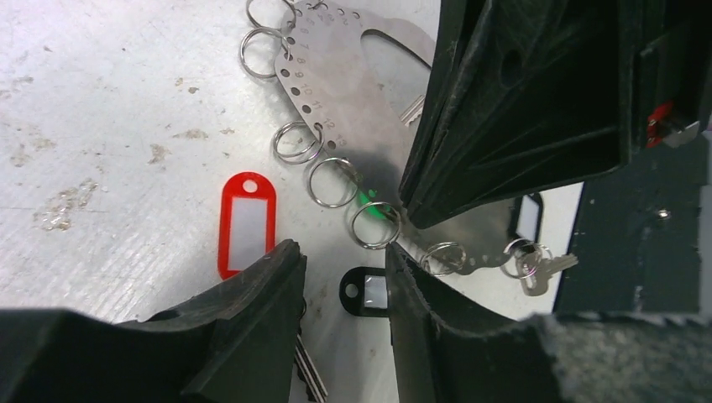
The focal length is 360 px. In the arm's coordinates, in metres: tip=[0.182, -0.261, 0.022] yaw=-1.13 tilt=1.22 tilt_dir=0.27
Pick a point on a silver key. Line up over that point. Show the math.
Silver key: pixel (312, 379)
Going straight down, the gripper lands at: (328, 252)
Gap right in the image ≈ -0.006 m
Gap up in the image ≈ -0.052 m
Image right, in the arm's axes = (cos(yaw), sin(yaw)) = (cos(-1.13), sin(-1.13)) = (0.427, -0.904)
Image up, in the arm's axes = (-sin(yaw), cos(yaw)) = (0.904, 0.427)
Move = gap right × image right + gap up × image up = -0.006 × (0.427, -0.904) + (-0.052) × (0.904, 0.427) = (-0.050, -0.017) m
Target = tip + move = (0.182, -0.261) + (-0.050, -0.017) = (0.132, -0.278) m
Length of the move = √((-0.050)² + (-0.017)²) = 0.053 m
Lined up to begin with (within 0.02 m)? 0.053 ≥ 0.02, so no
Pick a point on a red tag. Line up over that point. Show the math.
Red tag: pixel (248, 211)
Going straight down, the gripper lands at: (328, 252)
Gap right in the image ≈ -0.036 m
Gap up in the image ≈ 0.015 m
Image right, in the arm's axes = (cos(yaw), sin(yaw)) = (cos(-1.13), sin(-1.13)) = (0.427, -0.904)
Image up, in the arm's axes = (-sin(yaw), cos(yaw)) = (0.904, 0.427)
Move = gap right × image right + gap up × image up = -0.036 × (0.427, -0.904) + 0.015 × (0.904, 0.427) = (-0.002, 0.039) m
Target = tip + move = (0.182, -0.261) + (-0.002, 0.039) = (0.180, -0.222) m
Length of the move = √((-0.002)² + 0.039²) = 0.039 m
Lined up to begin with (within 0.02 m)? 0.039 ≥ 0.02, so no
